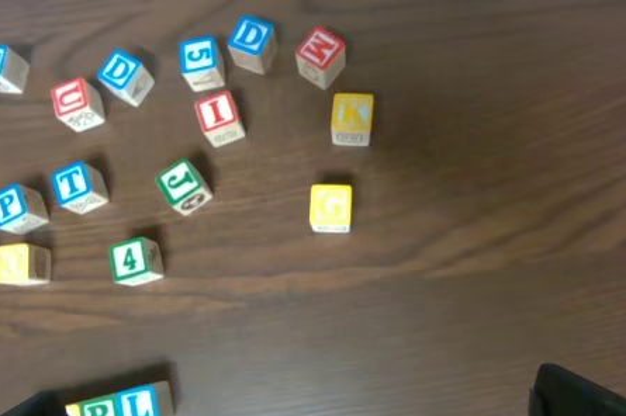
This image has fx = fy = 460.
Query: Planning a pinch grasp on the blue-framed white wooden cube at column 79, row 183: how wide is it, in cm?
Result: 4 cm or so.
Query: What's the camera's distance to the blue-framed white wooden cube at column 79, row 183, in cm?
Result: 37 cm from the camera.
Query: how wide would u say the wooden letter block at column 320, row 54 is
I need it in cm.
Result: 4 cm
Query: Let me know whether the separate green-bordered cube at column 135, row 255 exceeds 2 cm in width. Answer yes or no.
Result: Yes.
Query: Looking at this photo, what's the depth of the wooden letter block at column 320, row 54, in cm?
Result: About 36 cm.
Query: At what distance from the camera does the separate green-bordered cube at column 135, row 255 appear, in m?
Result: About 0.35 m from the camera.
